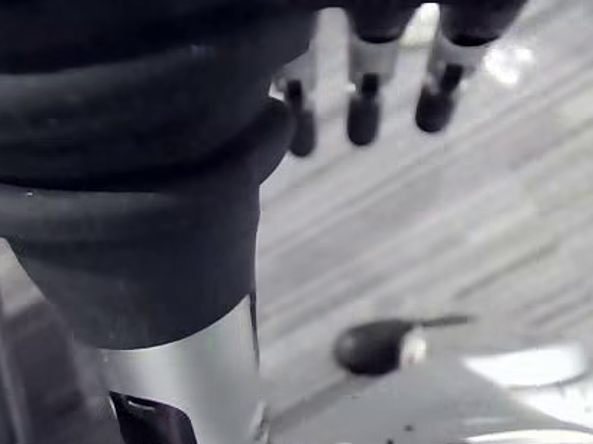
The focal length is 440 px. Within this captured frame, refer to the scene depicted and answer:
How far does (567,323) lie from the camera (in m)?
0.496

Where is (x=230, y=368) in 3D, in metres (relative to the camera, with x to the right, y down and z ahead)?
(-0.013, 0.029, 0.090)

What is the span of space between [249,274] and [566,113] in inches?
23.65

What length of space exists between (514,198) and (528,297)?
4.91 inches

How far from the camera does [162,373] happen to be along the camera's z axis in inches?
3.26

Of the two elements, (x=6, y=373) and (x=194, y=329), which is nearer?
(x=194, y=329)

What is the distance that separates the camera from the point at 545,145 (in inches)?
21.17

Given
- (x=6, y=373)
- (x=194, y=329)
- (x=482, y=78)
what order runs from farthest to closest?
1. (x=482, y=78)
2. (x=6, y=373)
3. (x=194, y=329)

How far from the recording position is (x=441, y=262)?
0.553 metres

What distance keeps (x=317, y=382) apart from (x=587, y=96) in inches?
20.30

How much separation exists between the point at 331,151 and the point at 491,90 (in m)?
0.237

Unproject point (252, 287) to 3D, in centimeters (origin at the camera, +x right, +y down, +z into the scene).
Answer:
(-0.9, 1.3, 8.8)

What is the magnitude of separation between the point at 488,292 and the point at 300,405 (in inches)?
11.09

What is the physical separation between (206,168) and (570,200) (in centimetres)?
57.9

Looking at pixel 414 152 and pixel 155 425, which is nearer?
pixel 155 425

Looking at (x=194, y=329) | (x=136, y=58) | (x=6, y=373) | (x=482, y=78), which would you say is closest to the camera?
(x=136, y=58)

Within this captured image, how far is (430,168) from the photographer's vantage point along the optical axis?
0.581 m

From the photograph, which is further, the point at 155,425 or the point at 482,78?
the point at 482,78

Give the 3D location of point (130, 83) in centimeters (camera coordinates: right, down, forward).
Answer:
(-1.9, -1.6, 5.1)

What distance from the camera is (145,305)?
2.85 inches

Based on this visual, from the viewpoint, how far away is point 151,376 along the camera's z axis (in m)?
0.083

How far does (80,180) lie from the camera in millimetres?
59

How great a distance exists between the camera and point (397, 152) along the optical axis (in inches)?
23.61
